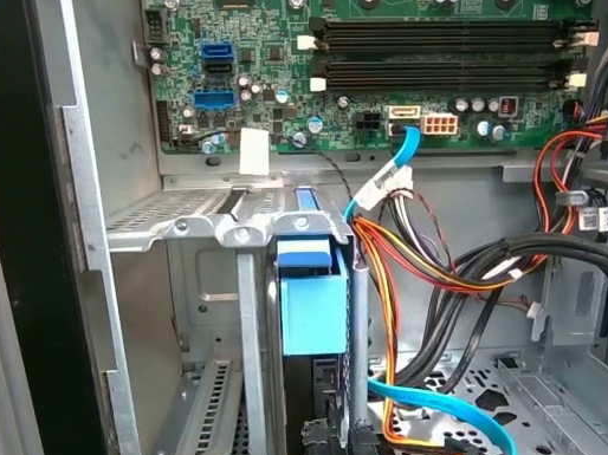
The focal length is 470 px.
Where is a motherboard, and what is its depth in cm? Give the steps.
Position in the image: (330, 65)
Edges: (149, 67), (586, 67)
Span in pixels = 586 - 149 = 437 px
Actual span ≈ 24.0 cm
Distance from the camera = focal length · actual span / span in pixels = 470 · 24.0 / 437 = 25.8 cm
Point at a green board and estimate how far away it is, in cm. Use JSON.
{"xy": [267, 26], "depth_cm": 25.7}
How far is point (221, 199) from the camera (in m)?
0.236
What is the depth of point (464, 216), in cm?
30.7
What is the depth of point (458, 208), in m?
0.306
